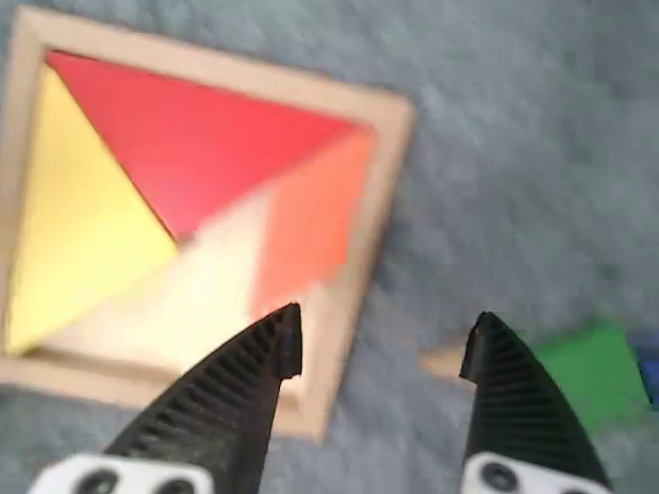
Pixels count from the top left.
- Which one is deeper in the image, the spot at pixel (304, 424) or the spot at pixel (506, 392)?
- The spot at pixel (304, 424).
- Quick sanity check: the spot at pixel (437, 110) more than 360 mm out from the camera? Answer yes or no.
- No.
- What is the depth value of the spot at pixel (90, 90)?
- 142 mm.
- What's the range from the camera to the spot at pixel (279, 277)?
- 156 mm.
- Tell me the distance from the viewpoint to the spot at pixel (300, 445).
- 177 mm.
